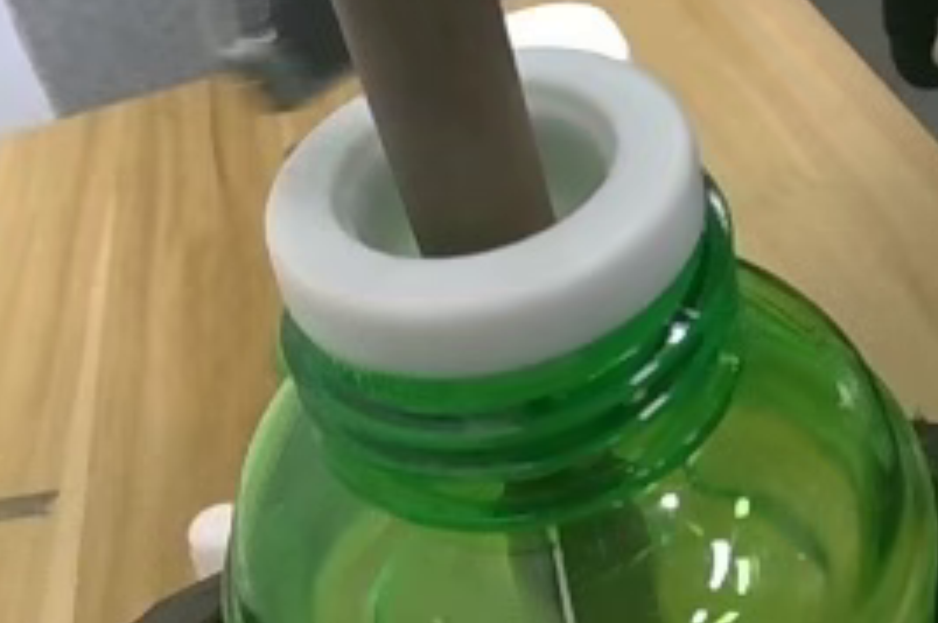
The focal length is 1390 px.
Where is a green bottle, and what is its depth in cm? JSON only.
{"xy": [586, 544], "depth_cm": 7.3}
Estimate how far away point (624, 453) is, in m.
0.07
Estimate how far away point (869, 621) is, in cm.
7.7
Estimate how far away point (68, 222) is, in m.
0.41
